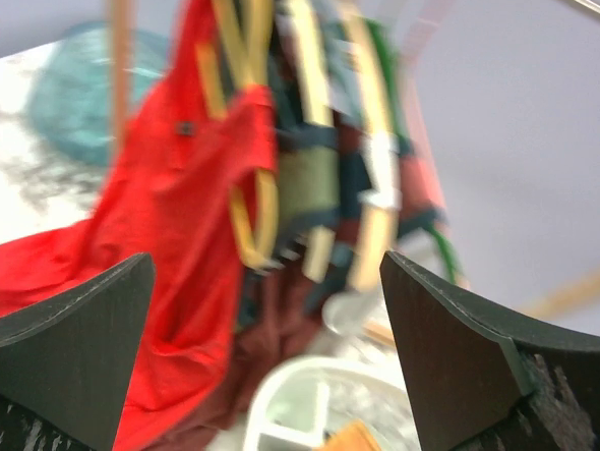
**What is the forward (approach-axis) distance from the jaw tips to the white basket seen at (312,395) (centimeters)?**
6.7 cm.

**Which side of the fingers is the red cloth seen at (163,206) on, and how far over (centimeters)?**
Left: 12.7 cm.

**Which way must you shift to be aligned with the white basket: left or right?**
Right.

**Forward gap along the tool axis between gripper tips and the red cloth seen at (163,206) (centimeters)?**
21.2 cm.

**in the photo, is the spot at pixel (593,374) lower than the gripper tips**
Yes.

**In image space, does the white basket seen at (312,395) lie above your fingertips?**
No.

